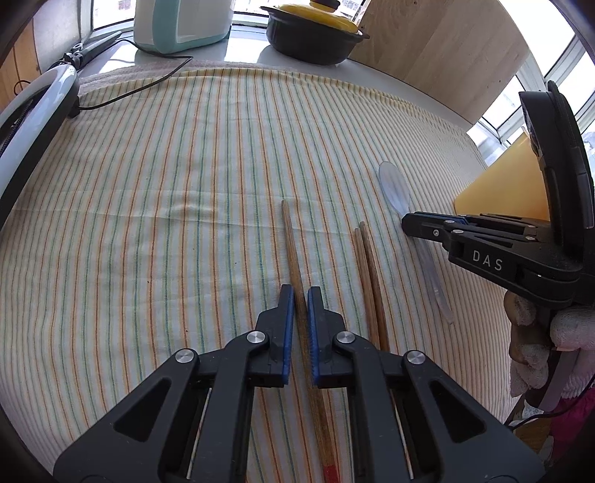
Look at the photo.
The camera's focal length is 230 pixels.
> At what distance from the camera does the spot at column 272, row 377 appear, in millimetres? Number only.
64
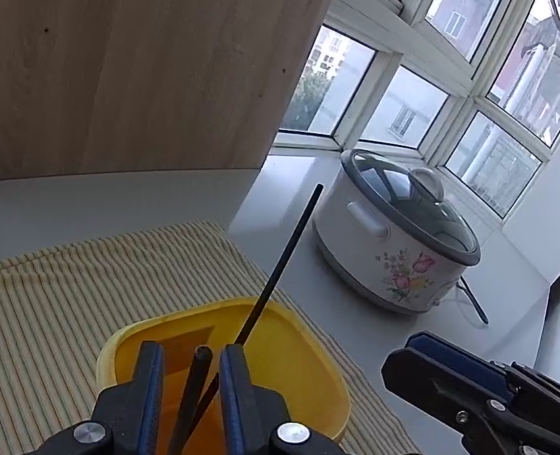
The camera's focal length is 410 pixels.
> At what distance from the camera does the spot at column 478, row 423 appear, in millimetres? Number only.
121
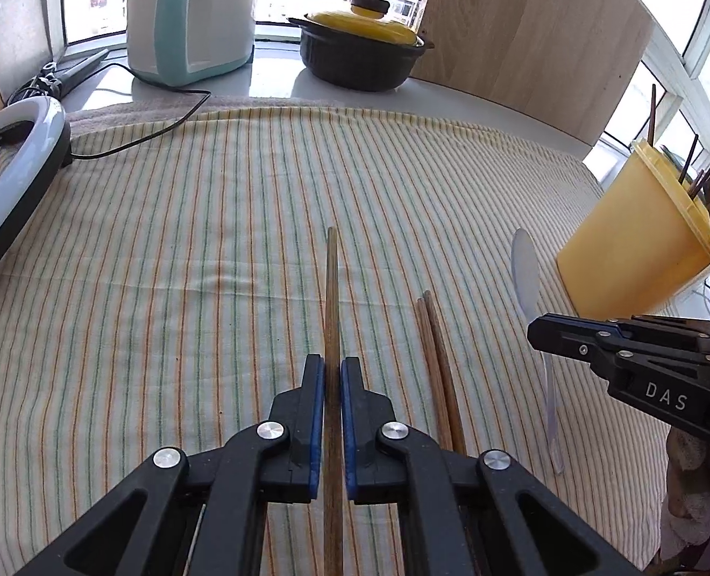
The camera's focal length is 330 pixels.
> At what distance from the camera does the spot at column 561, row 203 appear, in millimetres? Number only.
339
